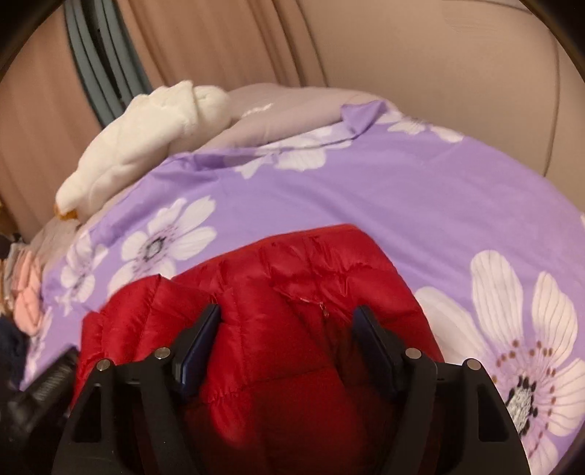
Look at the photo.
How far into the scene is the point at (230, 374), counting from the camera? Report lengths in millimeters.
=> About 78 millimeters.
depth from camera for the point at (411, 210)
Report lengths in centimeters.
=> Its depth is about 18.5 centimeters.
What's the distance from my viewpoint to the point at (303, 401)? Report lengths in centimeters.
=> About 6.8 centimeters from the camera.
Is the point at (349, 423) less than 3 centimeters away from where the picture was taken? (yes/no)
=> No
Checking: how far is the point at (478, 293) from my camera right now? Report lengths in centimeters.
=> 11.4 centimeters from the camera.
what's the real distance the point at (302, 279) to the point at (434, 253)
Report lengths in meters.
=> Straight line: 0.107 meters.
